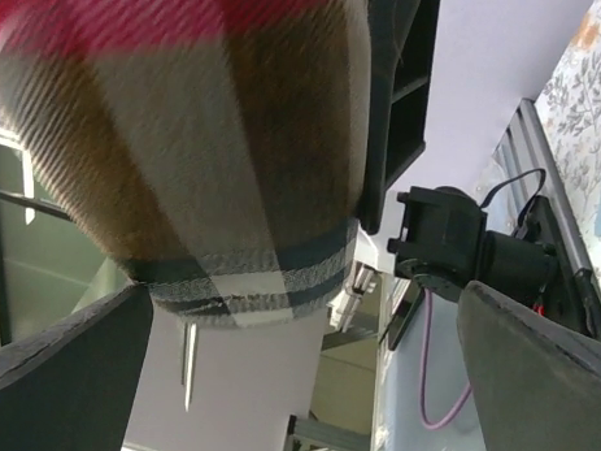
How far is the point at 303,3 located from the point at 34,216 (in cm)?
346.3

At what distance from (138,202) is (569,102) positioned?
1.929 ft

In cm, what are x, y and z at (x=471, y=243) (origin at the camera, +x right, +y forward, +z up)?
(14.8, 48.5, -1.6)

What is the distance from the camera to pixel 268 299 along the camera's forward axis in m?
0.14

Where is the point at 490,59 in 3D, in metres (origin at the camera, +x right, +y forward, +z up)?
(0.239, 0.701, 0.209)

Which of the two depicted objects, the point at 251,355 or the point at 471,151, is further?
the point at 251,355

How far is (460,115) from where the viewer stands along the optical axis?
2.479ft

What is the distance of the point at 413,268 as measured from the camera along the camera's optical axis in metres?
0.49

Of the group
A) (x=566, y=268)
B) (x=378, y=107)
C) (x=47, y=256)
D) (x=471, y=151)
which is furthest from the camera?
(x=47, y=256)

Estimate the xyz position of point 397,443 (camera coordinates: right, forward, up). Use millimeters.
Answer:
(140, 809, -315)

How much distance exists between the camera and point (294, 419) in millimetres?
2382

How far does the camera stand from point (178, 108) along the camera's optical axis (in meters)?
0.10

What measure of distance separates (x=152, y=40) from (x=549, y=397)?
8.8 cm

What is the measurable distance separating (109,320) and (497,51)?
0.68 meters

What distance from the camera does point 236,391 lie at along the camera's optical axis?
2.35 metres

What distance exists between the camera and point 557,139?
0.59 meters

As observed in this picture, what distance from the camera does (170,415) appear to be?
88.21 inches

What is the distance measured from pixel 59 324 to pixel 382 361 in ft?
3.24

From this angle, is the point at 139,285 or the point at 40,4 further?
the point at 139,285

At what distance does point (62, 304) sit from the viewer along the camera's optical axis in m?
3.63

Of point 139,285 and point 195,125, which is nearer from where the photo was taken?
point 195,125

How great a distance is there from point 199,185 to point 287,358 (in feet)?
7.93

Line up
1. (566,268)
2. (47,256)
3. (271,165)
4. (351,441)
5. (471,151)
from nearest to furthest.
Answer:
1. (271,165)
2. (566,268)
3. (471,151)
4. (351,441)
5. (47,256)
